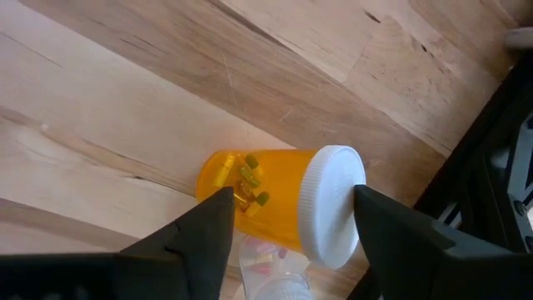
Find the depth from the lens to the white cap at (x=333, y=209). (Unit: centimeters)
~9.6 centimeters.
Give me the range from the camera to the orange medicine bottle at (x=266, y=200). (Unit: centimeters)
~10.3 centimeters.
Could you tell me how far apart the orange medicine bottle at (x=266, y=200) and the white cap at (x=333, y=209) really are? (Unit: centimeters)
~2.5 centimeters.
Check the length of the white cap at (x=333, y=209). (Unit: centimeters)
~4.3 centimeters.
